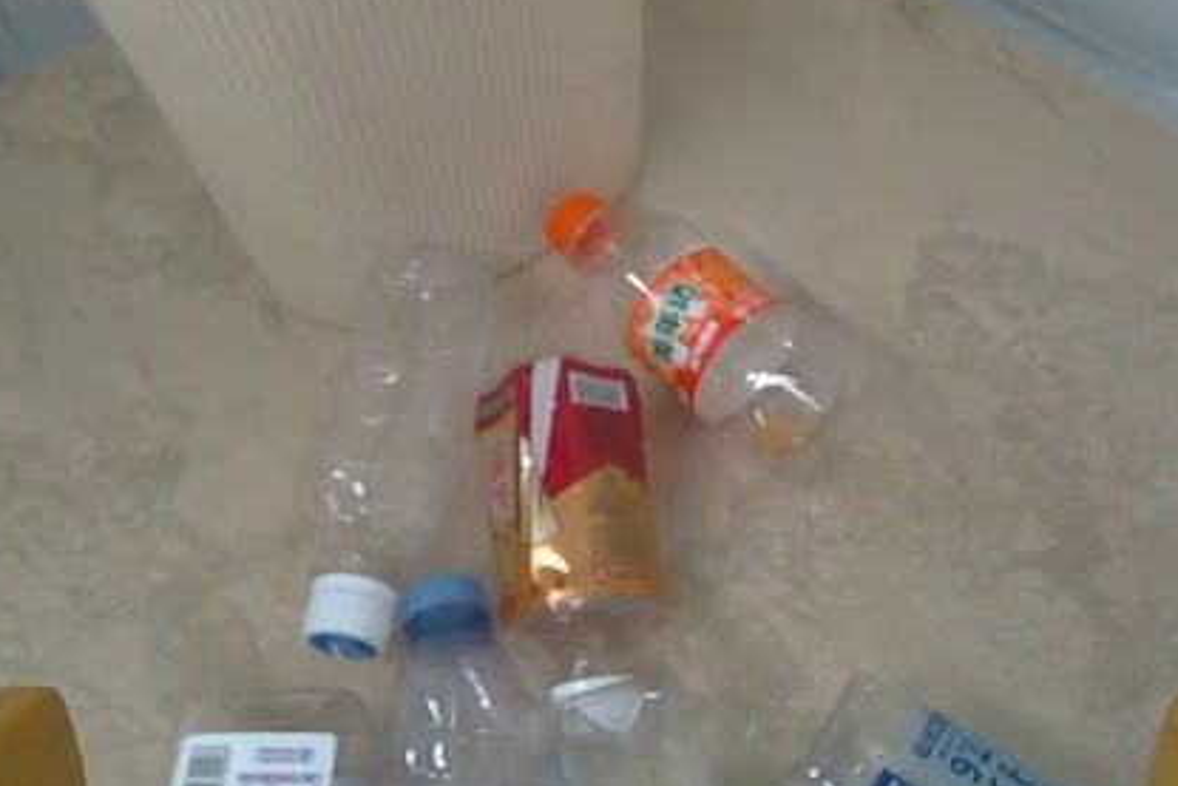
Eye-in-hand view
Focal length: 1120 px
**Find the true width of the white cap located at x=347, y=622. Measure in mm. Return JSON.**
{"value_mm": 30}

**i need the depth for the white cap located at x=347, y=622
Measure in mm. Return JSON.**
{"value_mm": 386}

